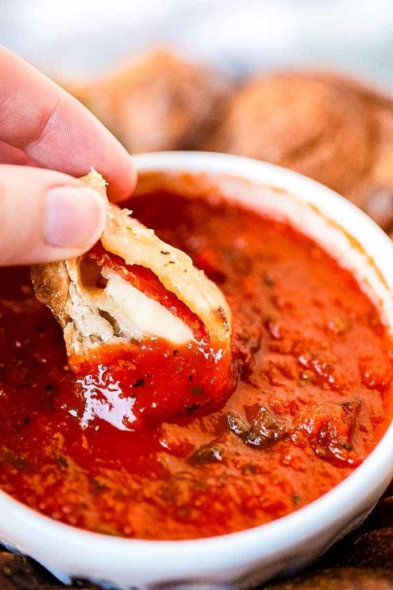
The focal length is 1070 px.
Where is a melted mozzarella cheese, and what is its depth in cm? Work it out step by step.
Pixel: (144, 312)
Edges: (106, 286), (188, 341)
Apparent size = √((188 - 106)² + (341 - 286)²) = 99 px
Real size ≈ 2.3 cm
Depth = focal length · real size / apparent size = 1070 · 2.3 / 99 = 24.9 cm
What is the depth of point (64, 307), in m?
0.250
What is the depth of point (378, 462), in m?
0.232
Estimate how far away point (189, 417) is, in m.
0.247
